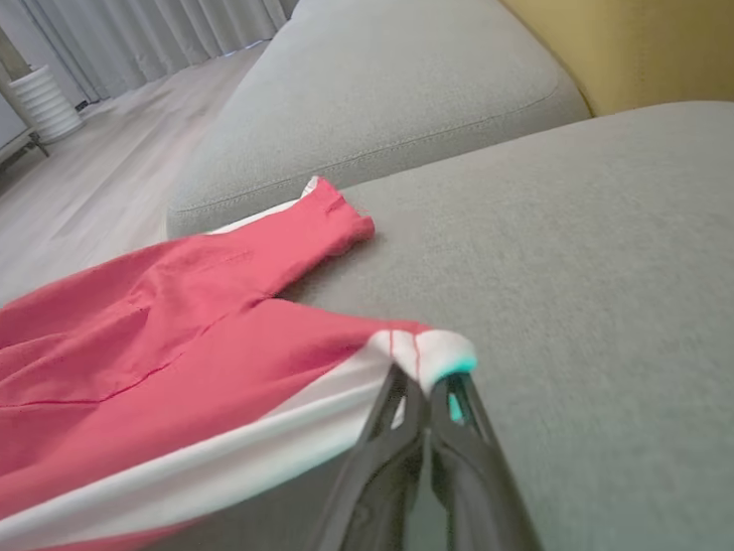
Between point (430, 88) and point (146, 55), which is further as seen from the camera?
point (146, 55)

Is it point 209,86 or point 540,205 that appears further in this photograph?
point 209,86

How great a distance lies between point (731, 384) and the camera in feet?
0.587

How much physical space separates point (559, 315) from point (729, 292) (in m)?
0.078

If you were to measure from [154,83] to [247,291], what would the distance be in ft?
12.927

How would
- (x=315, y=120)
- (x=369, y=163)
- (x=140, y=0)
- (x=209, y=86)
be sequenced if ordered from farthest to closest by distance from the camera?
1. (x=140, y=0)
2. (x=209, y=86)
3. (x=315, y=120)
4. (x=369, y=163)

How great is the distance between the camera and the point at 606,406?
190mm

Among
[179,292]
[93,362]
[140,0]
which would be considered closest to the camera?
[93,362]

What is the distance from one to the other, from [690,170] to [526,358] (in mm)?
185

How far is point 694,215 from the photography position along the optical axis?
26.3 cm

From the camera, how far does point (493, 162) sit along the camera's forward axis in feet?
1.292

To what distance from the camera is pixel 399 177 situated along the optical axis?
434mm

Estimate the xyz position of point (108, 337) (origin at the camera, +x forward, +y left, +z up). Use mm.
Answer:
(293, 145, -36)

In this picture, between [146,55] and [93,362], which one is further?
[146,55]

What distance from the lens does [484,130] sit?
0.568 meters

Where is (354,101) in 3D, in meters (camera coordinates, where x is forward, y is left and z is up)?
(0.663, 0.014, 0.221)

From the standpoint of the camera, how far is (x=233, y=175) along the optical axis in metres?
0.650

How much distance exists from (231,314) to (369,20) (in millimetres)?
899

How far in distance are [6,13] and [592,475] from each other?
432.7 centimetres

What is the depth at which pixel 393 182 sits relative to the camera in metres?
0.425

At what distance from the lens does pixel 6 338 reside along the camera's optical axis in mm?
325

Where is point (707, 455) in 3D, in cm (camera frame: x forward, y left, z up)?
(16.2, -12.4, -6.5)

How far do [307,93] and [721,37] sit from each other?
0.507 metres
